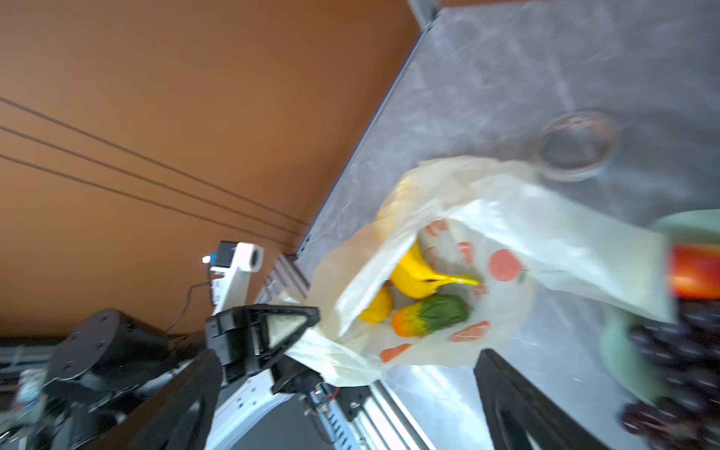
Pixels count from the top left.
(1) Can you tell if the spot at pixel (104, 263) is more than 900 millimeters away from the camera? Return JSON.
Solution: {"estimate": false}
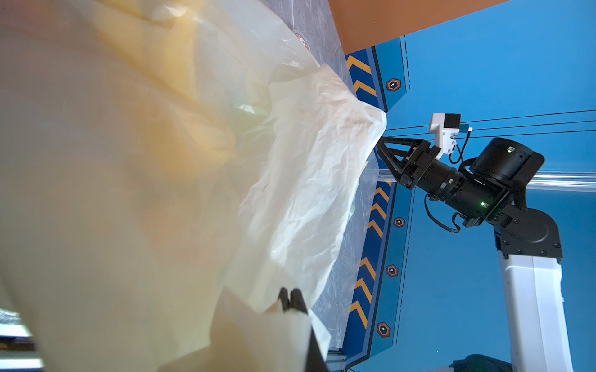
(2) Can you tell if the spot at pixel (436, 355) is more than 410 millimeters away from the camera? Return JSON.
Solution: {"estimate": true}
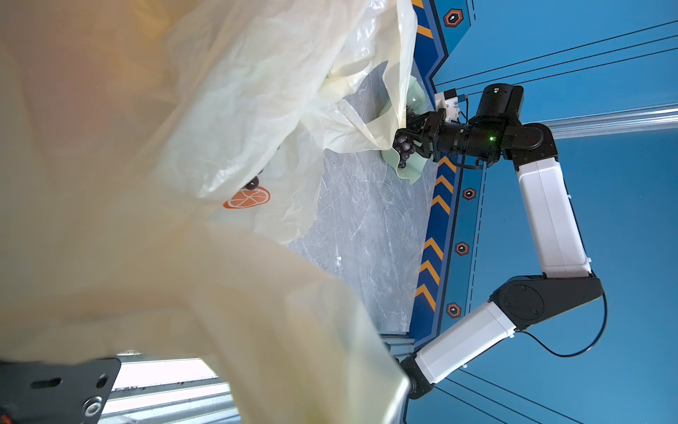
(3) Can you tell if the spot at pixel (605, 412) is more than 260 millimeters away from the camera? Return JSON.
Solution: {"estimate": true}
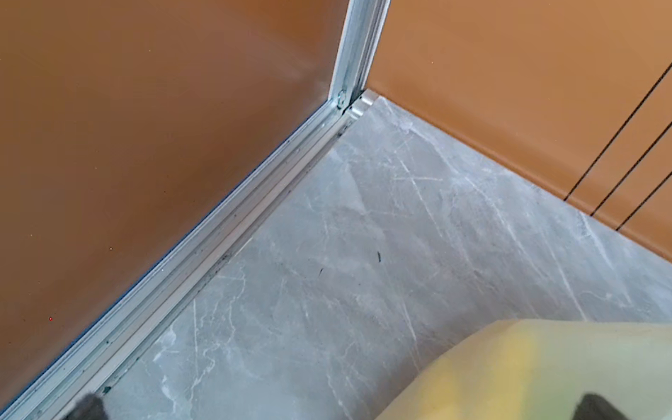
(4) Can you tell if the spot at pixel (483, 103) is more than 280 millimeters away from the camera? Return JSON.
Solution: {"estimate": true}
